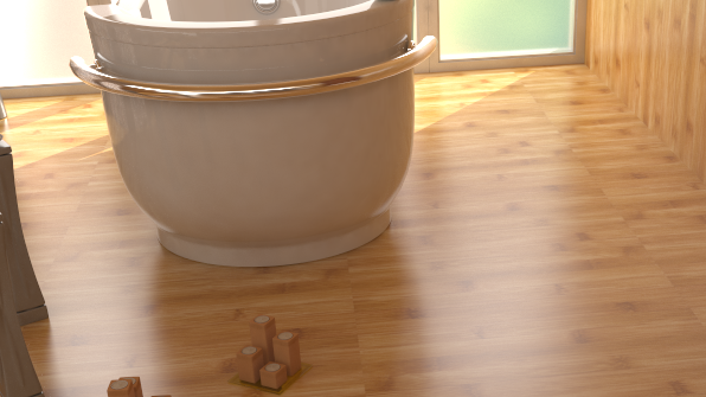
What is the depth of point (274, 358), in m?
2.313
